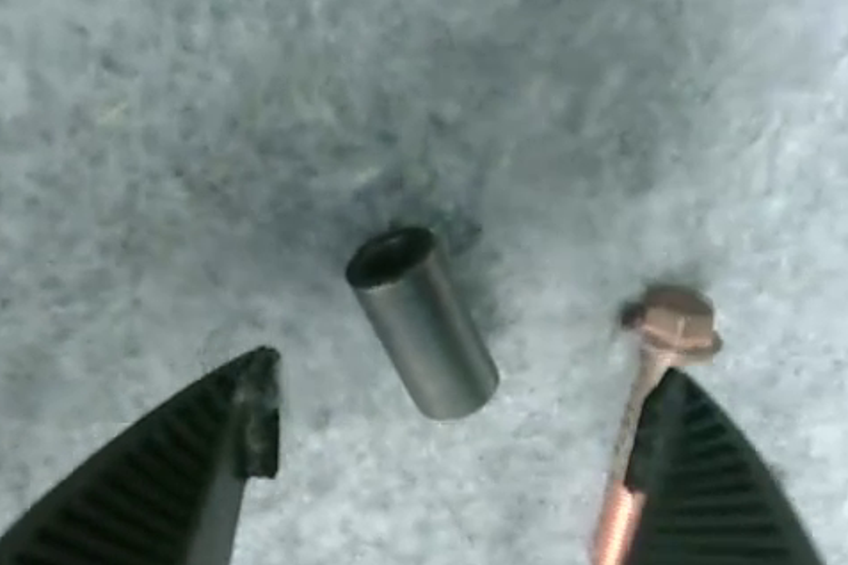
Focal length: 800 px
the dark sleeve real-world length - 4 centimeters.
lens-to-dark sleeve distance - 15 centimeters.
